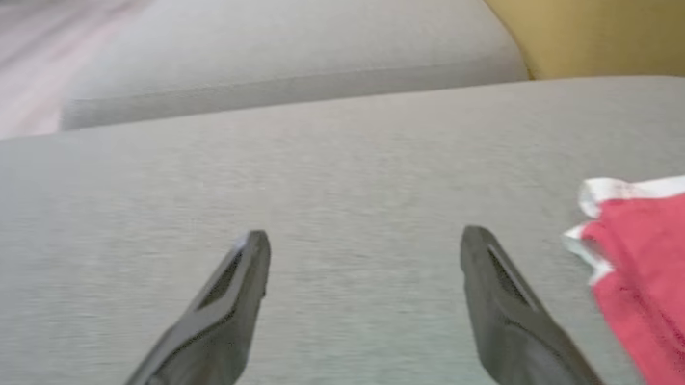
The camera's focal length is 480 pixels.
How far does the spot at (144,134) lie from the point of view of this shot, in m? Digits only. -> 0.350
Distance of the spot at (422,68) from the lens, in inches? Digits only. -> 20.8
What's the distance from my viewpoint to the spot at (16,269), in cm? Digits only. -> 22.9
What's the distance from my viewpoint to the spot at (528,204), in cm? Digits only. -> 23.6
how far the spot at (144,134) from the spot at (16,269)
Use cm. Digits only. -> 14.5
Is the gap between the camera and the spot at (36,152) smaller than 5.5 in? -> No.
